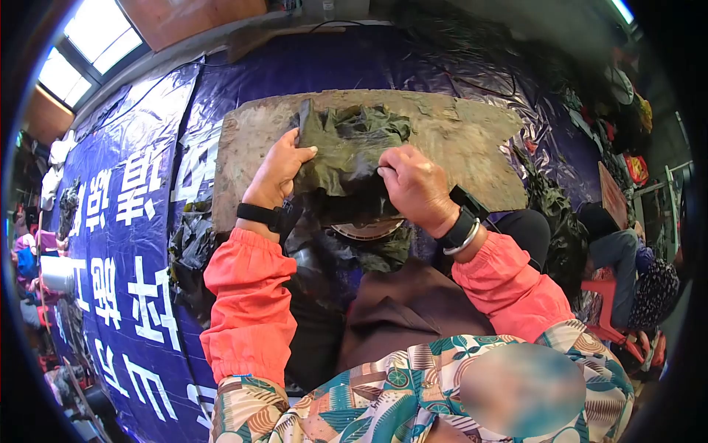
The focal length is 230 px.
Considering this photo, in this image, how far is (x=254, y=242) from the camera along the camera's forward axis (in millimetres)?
269

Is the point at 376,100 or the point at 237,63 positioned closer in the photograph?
the point at 376,100

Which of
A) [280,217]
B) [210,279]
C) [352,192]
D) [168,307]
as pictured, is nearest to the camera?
[210,279]

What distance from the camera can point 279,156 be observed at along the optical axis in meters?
0.30

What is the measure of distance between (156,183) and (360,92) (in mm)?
1044

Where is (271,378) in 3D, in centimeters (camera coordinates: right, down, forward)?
(-9.5, 17.7, 19.8)

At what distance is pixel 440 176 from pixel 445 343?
0.705 feet

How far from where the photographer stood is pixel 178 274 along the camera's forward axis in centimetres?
59.5

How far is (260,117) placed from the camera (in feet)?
1.37

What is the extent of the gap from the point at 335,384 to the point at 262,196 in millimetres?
252

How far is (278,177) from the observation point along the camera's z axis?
0.30m

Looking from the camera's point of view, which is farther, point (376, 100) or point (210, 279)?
point (376, 100)

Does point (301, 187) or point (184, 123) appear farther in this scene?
point (184, 123)

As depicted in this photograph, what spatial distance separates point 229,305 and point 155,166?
110.1cm

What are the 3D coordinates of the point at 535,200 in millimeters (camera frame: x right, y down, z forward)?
(852, -99, 821)

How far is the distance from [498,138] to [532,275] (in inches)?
14.54

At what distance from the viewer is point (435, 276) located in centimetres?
43.5

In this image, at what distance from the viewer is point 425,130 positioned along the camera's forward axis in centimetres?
44.0

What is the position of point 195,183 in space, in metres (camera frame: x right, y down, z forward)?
(-0.699, -0.166, 0.803)

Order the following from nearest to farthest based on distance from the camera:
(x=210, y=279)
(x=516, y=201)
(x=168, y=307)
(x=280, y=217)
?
(x=210, y=279), (x=280, y=217), (x=516, y=201), (x=168, y=307)

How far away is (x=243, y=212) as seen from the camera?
281 mm

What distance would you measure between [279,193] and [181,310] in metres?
0.85

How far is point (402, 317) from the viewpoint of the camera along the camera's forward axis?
0.29 metres
